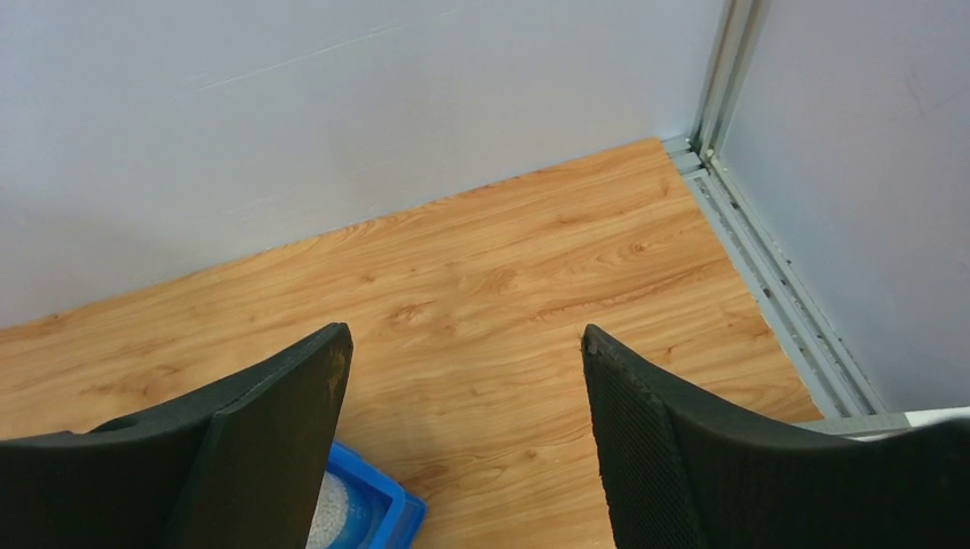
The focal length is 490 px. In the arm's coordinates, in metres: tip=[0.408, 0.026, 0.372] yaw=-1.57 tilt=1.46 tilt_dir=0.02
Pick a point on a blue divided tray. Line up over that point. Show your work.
Blue divided tray: pixel (398, 511)
Spot straight below the gripper: (546, 509)
Offset right in the image ≈ -0.108 m
Offset up in the image ≈ -0.011 m
Image right, in the arm's axes = (cos(yaw), sin(yaw)) = (cos(-1.57), sin(-1.57)) = (0.001, -1.000)
Image up, in the arm's axes = (-sin(yaw), cos(yaw)) = (1.000, 0.001)
Move = offset right × image right + offset up × image up = -0.108 × (0.001, -1.000) + (-0.011) × (1.000, 0.001) = (-0.011, 0.108) m
Goal = tip + move = (0.408, 0.026) + (-0.011, 0.108) = (0.397, 0.134) m
Distance to move = √((-0.011)² + 0.108²) = 0.109 m
Lined up before the move (within 0.02 m)? 0.109 ≥ 0.02, so no
